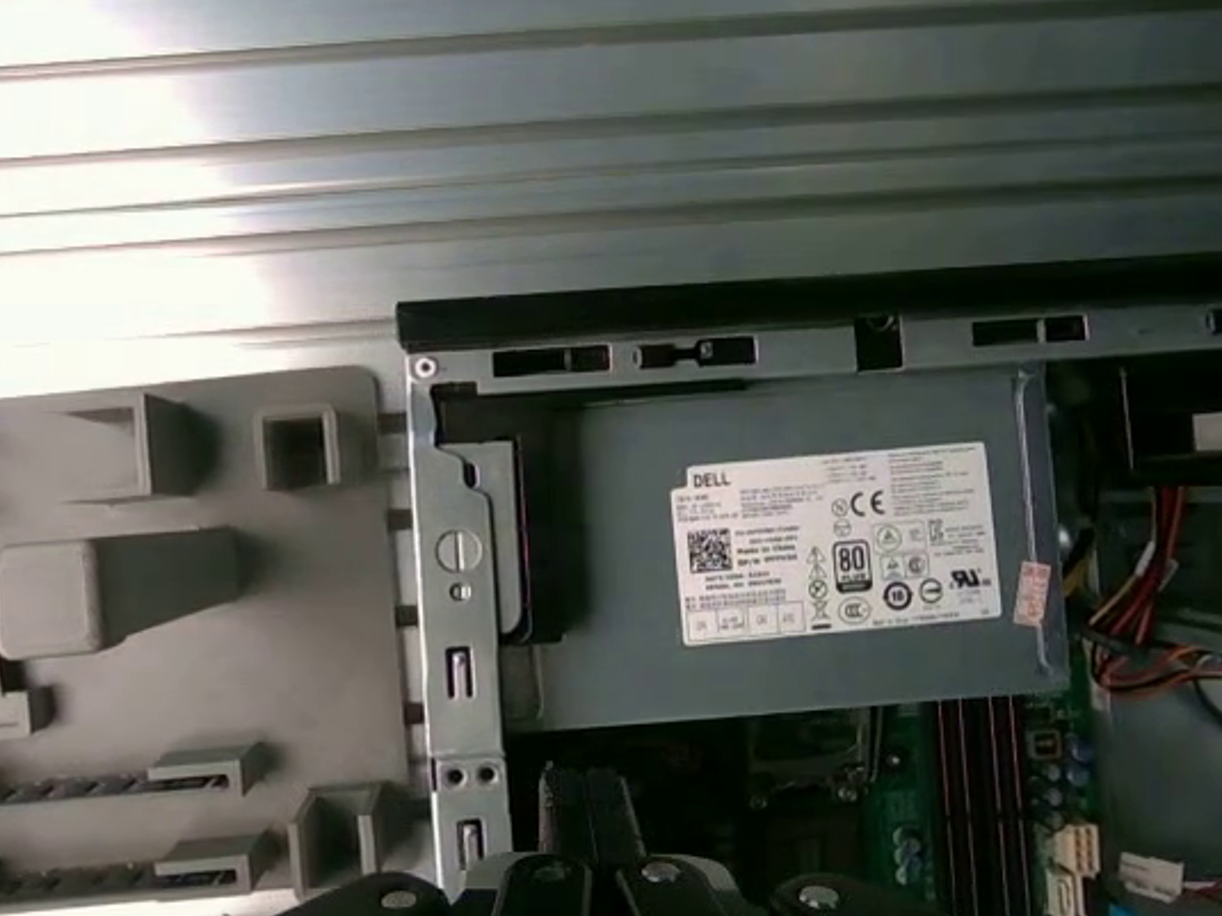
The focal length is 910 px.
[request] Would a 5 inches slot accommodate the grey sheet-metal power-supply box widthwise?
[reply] yes
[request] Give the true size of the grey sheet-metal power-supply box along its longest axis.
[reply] 4.5 inches
